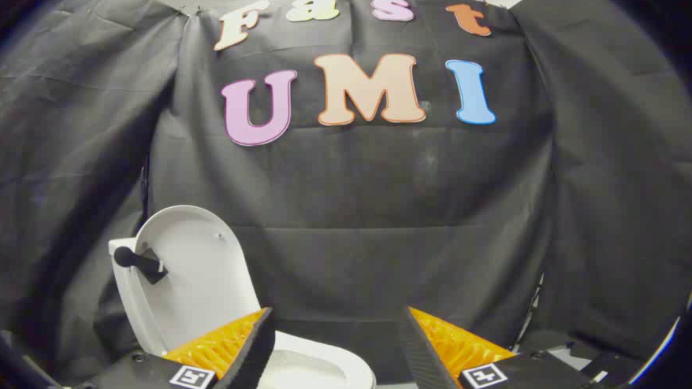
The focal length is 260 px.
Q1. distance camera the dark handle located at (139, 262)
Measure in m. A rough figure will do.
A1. 0.35 meters

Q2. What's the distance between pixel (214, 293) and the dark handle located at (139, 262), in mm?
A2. 231 millimeters

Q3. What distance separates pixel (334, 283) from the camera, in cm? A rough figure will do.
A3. 74 centimeters

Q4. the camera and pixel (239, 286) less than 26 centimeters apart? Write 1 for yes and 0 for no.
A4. 0

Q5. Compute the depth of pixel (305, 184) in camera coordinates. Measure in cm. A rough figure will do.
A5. 77 centimeters

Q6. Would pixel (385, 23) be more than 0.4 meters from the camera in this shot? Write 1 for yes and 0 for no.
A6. 1

